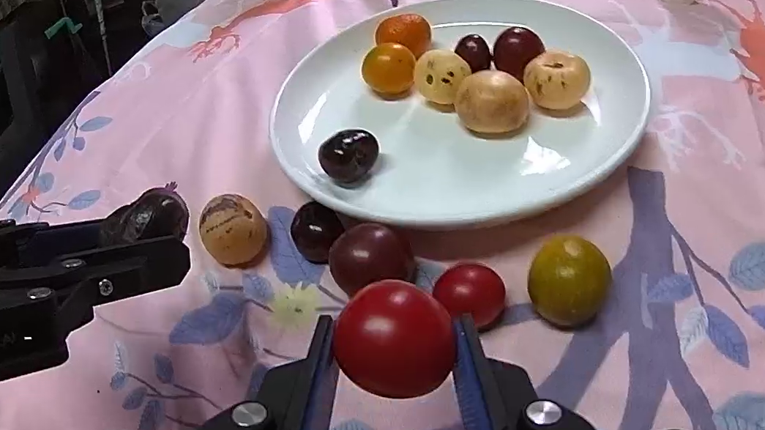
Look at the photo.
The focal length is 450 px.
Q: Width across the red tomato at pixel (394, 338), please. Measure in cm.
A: 3.1
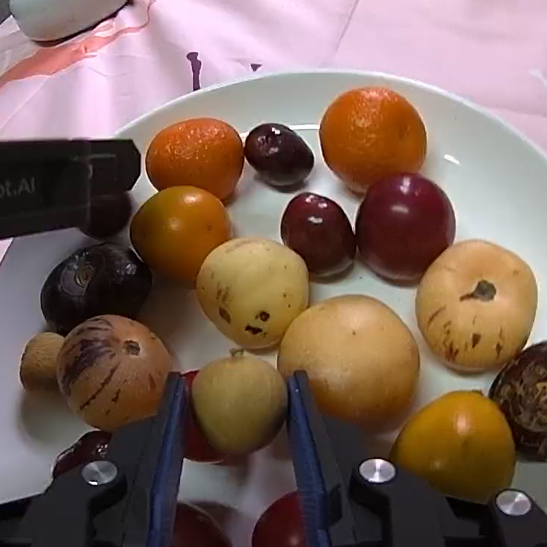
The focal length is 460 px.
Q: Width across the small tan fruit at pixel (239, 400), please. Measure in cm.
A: 2.5
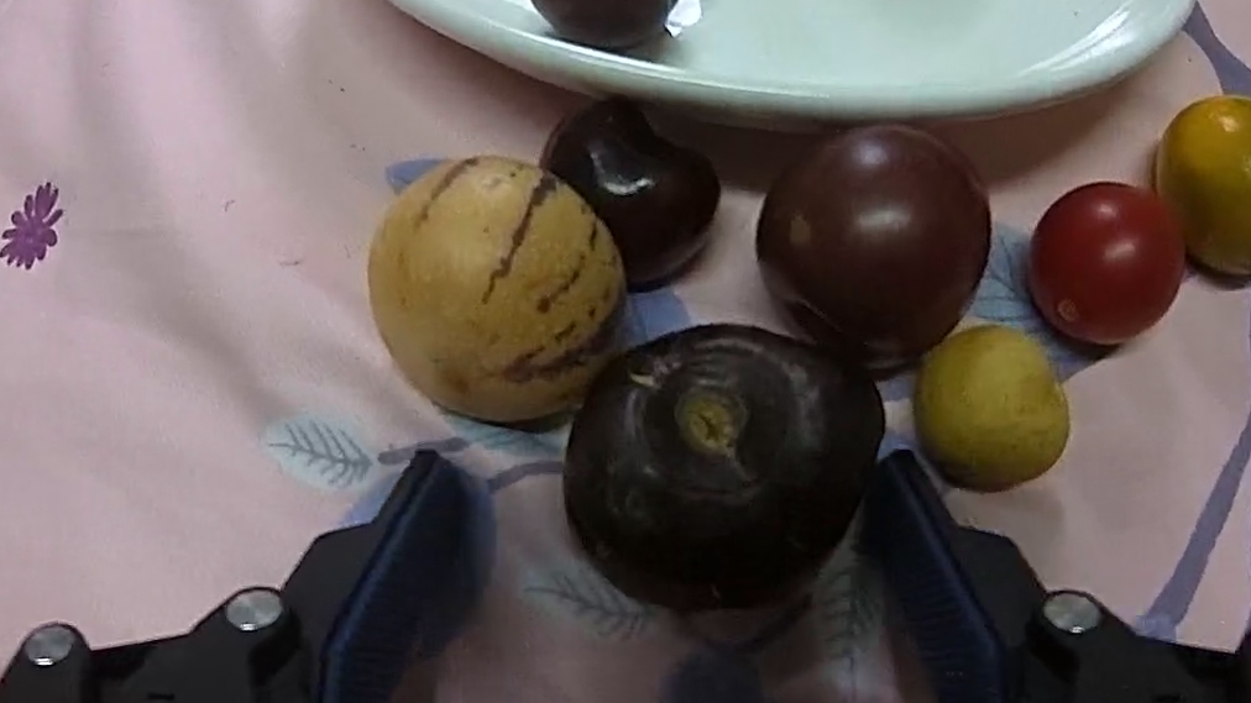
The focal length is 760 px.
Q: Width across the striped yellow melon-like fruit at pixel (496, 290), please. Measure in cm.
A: 3.9
